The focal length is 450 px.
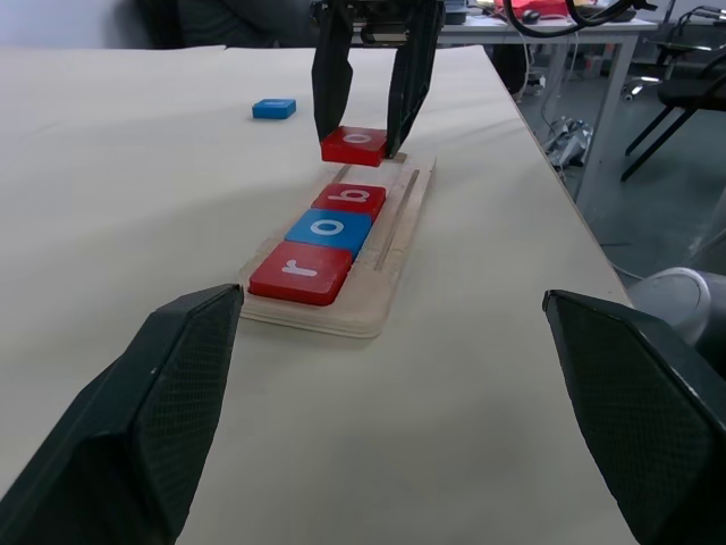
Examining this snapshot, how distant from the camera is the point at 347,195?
225mm

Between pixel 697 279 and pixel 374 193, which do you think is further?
pixel 697 279

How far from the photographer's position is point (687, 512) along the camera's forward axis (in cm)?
6.0

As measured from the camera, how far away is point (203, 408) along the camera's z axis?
7.7 centimetres

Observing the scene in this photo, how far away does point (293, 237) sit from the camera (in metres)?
0.190

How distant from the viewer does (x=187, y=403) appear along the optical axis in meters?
0.070

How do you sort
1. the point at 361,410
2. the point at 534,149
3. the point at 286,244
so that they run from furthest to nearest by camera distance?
the point at 534,149, the point at 286,244, the point at 361,410

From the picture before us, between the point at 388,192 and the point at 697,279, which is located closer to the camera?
the point at 388,192

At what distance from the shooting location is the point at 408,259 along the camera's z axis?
209mm

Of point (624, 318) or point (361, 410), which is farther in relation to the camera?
point (361, 410)

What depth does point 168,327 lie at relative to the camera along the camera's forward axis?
0.237 feet

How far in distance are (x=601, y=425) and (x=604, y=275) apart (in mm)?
133

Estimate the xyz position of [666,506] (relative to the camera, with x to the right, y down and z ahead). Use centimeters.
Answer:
(4.3, 3.3, 6.3)

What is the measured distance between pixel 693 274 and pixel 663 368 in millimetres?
369

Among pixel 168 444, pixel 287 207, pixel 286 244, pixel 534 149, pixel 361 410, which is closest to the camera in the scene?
pixel 168 444

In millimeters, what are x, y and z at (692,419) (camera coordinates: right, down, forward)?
(44, 19, 59)

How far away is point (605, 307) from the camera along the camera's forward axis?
0.276 ft

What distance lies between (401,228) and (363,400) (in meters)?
0.094

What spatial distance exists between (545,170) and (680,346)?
0.804ft

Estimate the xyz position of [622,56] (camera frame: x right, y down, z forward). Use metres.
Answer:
(0.694, -0.591, 1.181)

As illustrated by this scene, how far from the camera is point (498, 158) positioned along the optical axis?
1.012 ft

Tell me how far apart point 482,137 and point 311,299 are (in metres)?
0.242

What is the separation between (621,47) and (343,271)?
135.9cm
